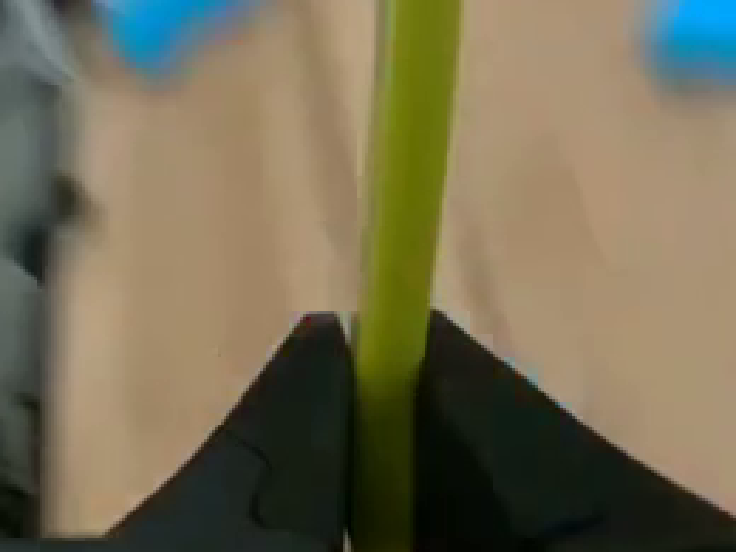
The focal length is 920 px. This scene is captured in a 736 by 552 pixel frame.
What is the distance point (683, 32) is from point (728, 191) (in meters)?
0.072

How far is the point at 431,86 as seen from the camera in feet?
0.262

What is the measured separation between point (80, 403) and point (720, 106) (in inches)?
12.78

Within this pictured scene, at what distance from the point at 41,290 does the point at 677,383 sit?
339 mm

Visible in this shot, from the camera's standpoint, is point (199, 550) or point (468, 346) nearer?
point (199, 550)

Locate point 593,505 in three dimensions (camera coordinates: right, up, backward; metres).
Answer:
(0.015, -0.015, -0.065)

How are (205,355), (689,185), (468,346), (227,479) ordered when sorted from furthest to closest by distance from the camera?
(205,355) > (689,185) > (468,346) > (227,479)

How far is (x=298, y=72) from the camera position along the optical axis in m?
0.501

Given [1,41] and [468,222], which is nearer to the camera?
[468,222]

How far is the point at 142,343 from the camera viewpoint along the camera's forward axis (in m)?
0.454

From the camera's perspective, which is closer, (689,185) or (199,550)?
(199,550)

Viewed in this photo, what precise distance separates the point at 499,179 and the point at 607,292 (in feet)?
0.245

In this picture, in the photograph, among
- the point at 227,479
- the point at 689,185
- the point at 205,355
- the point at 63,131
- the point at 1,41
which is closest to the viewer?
the point at 227,479

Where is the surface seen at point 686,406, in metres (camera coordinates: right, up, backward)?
(0.109, -0.044, -0.336)

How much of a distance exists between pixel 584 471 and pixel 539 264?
1.051 feet

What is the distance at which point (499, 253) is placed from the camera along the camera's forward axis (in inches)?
15.54

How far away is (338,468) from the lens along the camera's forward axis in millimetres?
70

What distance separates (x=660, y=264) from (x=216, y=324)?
20.2 centimetres

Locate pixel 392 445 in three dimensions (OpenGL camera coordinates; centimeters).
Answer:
(0.2, -1.6, -9.2)

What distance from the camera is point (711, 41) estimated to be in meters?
0.383

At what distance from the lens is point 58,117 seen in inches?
22.85

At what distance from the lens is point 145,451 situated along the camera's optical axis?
422 mm

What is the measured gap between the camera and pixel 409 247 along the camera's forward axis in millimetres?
85
